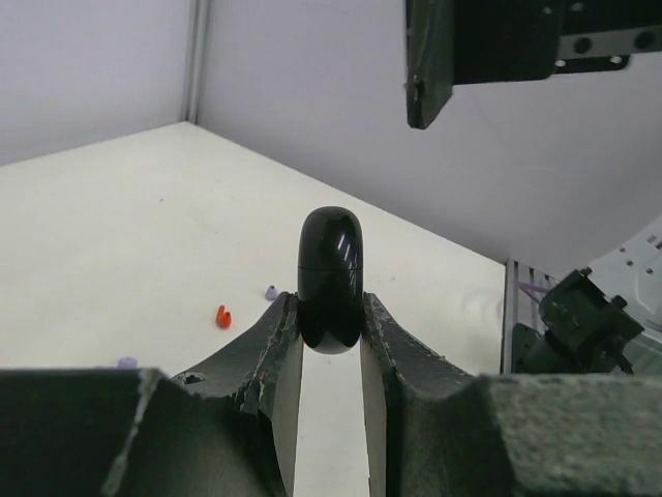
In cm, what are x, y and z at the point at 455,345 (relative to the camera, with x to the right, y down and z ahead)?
(15.7, 11.7, 51.1)

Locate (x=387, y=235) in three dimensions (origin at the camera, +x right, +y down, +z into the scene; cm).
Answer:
(9.5, -2.9, 69.2)

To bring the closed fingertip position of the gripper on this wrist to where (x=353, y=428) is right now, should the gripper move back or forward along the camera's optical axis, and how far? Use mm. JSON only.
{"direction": "forward", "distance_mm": 223}

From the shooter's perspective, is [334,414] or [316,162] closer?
[334,414]

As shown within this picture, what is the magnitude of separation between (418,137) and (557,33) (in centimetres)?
58.8

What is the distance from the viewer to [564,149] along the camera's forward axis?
65.5 centimetres

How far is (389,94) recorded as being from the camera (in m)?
0.715

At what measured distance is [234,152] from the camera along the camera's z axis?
78.7 centimetres

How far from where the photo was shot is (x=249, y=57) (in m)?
0.778

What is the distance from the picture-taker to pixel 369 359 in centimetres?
10.2

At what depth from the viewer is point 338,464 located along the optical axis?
1.117ft

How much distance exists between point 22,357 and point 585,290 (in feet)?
1.756

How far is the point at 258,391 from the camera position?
0.217 feet

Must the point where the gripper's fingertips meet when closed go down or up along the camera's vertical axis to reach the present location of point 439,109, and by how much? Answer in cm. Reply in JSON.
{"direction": "up", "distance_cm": 6.7}

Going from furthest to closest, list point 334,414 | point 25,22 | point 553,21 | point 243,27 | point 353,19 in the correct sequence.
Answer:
1. point 243,27
2. point 353,19
3. point 25,22
4. point 334,414
5. point 553,21

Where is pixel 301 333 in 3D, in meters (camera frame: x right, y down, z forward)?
(-0.009, 0.026, 0.127)

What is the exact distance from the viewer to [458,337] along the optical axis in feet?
1.725

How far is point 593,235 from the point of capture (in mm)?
693

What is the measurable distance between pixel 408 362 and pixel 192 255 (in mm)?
463

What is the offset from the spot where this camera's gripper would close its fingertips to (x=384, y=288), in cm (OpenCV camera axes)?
(7.3, 3.2, 41.6)

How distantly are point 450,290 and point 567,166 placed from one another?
11.61 inches

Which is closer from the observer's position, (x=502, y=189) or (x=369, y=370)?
(x=369, y=370)

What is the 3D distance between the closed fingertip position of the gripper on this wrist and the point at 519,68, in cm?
12.4

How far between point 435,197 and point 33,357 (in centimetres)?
64.6

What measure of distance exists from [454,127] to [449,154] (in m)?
0.047

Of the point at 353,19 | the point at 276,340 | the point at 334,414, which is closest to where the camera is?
the point at 276,340

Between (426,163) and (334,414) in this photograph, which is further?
(426,163)
